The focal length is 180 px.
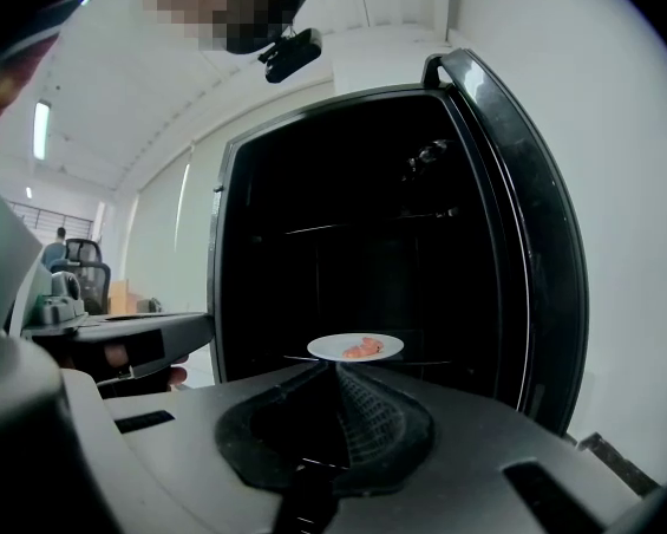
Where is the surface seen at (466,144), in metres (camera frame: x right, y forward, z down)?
(0.142, 0.143, -0.131)

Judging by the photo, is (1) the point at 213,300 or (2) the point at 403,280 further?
(2) the point at 403,280

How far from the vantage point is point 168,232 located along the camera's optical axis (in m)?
1.586

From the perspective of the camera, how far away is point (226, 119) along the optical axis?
1438 millimetres

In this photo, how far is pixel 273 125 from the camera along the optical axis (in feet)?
0.785

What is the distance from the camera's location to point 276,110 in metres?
1.284

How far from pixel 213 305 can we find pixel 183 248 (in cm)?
180.5

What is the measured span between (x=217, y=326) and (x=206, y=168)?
2037mm

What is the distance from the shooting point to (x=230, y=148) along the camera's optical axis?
0.262 m

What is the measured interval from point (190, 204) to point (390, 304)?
2044 millimetres

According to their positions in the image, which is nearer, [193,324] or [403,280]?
[193,324]

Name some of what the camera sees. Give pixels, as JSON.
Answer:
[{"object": "plate", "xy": [332, 349]}, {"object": "shelf", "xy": [448, 360]}]

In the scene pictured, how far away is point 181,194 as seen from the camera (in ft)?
5.170

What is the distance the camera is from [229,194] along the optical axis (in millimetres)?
242

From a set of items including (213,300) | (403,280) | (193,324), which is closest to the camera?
(193,324)

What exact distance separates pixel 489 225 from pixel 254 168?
343 millimetres

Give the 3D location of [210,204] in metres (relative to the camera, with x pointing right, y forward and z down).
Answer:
(-1.096, 1.368, -0.562)

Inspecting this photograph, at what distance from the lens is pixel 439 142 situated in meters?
0.190
